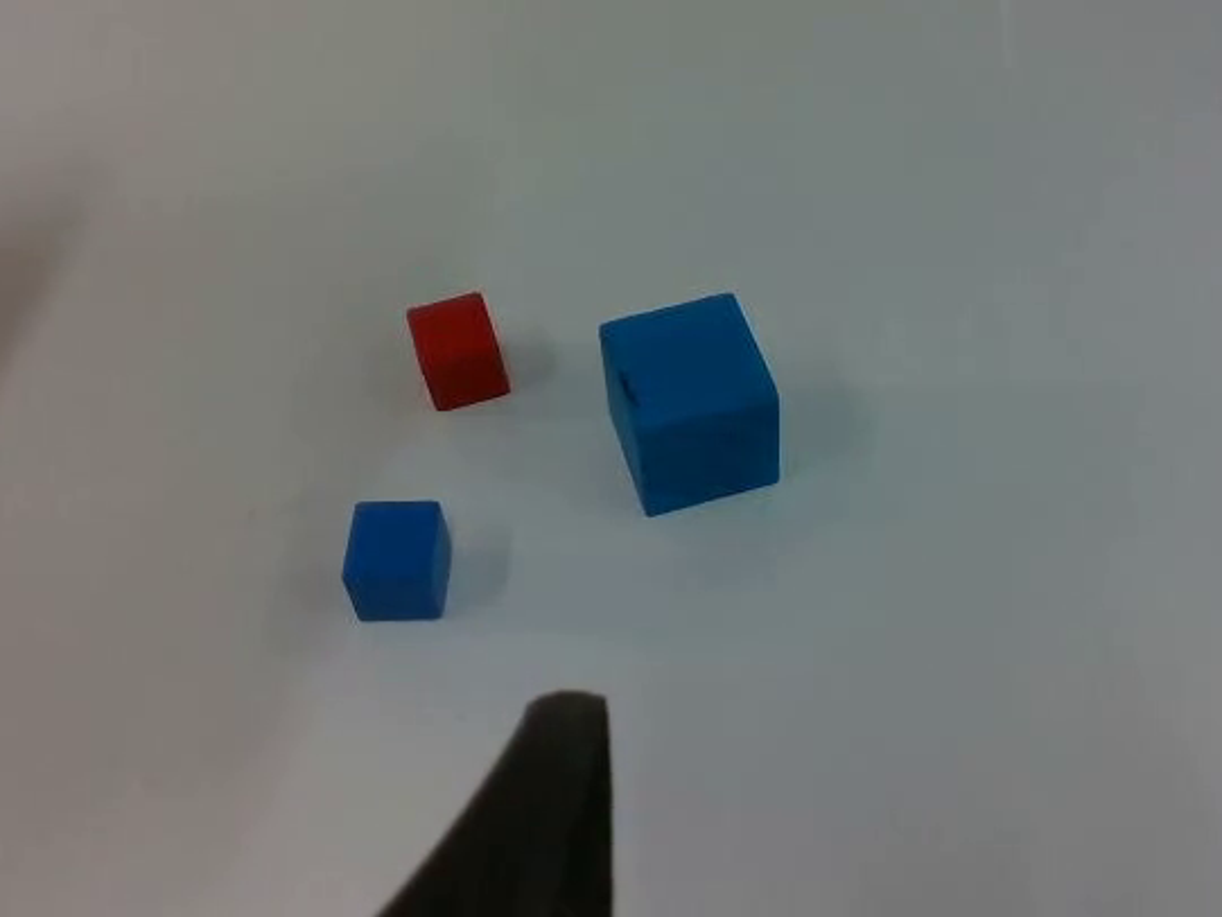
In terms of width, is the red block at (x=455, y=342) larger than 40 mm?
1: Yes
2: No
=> 2
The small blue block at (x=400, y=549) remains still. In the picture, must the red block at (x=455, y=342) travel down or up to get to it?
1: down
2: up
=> 1
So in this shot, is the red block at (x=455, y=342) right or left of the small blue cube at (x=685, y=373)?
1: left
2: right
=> 1
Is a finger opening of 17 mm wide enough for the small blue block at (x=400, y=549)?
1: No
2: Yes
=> 1
